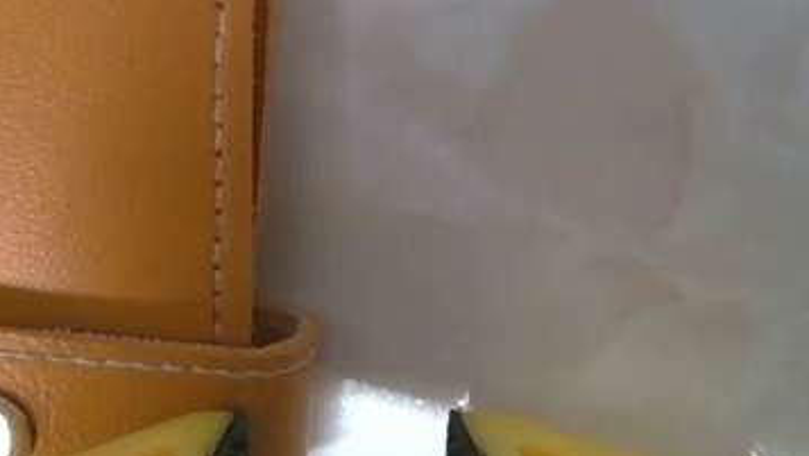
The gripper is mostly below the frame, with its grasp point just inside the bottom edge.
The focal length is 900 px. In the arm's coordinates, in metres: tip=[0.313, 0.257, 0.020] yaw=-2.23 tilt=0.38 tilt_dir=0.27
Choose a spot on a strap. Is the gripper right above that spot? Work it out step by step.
Strap: pixel (87, 389)
Where the gripper would land: (376, 399)
Error right in the picture ≈ -0.027 m
Error up in the picture ≈ 0.007 m
Picture right, in the arm's axes = (cos(yaw), sin(yaw)) = (cos(-2.23), sin(-2.23)) = (-0.612, -0.790)
Picture up, in the arm's axes = (-sin(yaw), cos(yaw)) = (0.790, -0.612)
Move = error right × picture right + error up × picture up = -0.027 × (-0.612, -0.790) + 0.007 × (0.790, -0.612) = (0.022, 0.017) m
Target = tip + move = (0.313, 0.257) + (0.022, 0.017) = (0.335, 0.274) m
Length of the move = √(0.022² + 0.017²) = 0.028 m
Lined up (within 0.02 m)? 0.028 ≥ 0.02, so no
